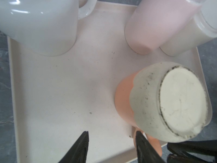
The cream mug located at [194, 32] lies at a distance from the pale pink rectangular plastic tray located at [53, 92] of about 25 cm.
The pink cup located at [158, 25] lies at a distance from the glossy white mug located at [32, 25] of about 15 cm.
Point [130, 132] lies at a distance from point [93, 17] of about 21 cm.
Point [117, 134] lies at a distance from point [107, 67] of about 11 cm.
